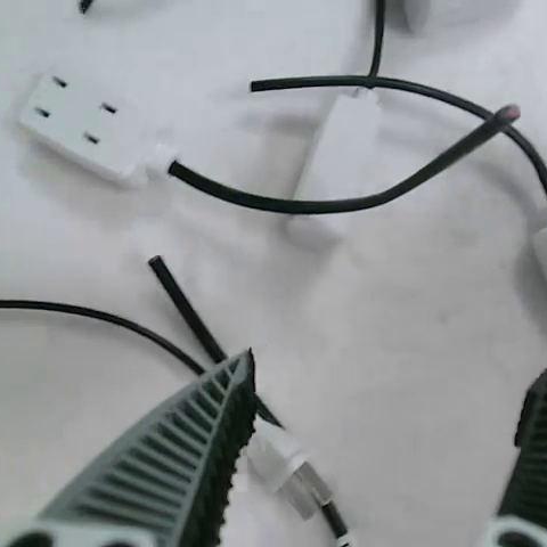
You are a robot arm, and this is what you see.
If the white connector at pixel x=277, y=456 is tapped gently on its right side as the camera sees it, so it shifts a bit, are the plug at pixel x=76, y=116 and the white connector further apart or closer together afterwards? closer together
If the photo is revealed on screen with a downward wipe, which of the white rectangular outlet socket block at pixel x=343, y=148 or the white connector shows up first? the white rectangular outlet socket block
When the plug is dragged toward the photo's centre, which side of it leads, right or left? right
